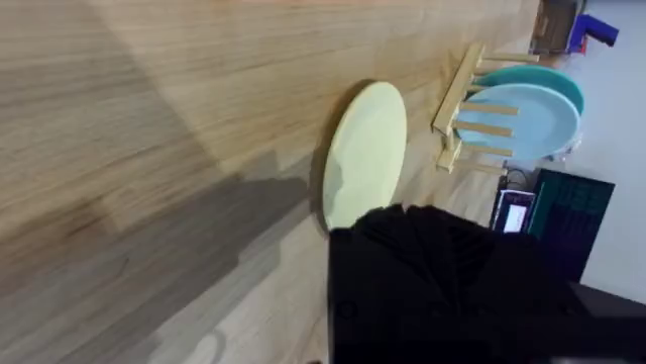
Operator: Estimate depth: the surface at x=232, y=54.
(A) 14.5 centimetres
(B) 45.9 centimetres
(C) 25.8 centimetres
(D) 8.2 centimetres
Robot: (A) 14.5 centimetres
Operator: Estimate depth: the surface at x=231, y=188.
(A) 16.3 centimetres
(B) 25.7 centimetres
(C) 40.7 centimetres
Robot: (A) 16.3 centimetres
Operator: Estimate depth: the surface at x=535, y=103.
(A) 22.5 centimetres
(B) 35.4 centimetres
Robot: (B) 35.4 centimetres
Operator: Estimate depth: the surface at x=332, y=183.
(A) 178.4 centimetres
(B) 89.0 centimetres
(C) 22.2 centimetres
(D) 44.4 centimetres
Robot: (C) 22.2 centimetres
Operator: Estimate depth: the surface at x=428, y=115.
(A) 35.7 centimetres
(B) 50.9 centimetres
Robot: (A) 35.7 centimetres
